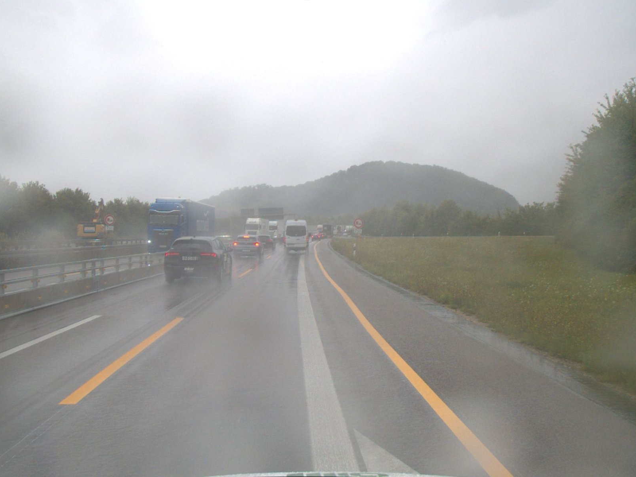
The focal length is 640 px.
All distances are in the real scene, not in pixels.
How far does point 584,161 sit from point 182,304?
3155 centimetres

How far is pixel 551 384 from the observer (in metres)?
6.82

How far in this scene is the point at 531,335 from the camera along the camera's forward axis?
1030 cm

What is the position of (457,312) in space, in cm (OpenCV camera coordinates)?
(299, 151, 1383)

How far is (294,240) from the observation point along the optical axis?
1977 inches

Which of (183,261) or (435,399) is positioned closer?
(435,399)

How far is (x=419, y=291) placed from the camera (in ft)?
62.7

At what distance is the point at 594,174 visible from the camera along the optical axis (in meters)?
41.4

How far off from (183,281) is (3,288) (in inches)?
296

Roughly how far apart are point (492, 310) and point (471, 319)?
724 mm

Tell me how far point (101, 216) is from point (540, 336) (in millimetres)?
41825

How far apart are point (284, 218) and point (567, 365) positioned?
40381 millimetres

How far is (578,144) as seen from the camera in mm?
57699

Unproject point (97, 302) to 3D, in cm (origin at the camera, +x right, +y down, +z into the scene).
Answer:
(-561, 156, 1623)

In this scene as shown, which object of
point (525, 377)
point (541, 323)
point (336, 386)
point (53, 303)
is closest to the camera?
point (336, 386)

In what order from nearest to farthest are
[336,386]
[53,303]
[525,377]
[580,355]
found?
1. [336,386]
2. [525,377]
3. [580,355]
4. [53,303]

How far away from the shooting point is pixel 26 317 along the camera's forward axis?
10.4 meters

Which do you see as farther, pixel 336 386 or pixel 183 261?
pixel 183 261

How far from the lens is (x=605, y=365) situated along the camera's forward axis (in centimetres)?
779

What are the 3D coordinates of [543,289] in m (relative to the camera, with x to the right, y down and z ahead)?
(7.04, 1.51, 20.18)

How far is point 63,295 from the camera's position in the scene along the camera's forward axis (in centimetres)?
1409

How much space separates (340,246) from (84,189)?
19.3m

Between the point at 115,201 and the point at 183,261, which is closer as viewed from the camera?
the point at 183,261
